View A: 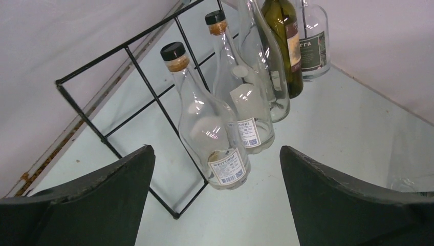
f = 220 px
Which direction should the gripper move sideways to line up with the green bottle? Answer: Right.
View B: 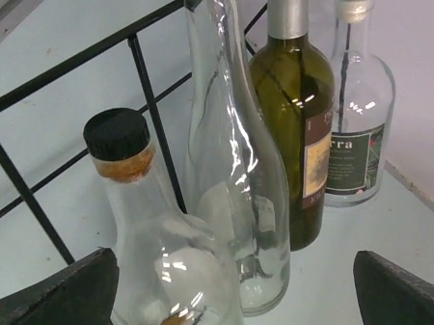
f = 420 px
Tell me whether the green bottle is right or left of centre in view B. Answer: Right.
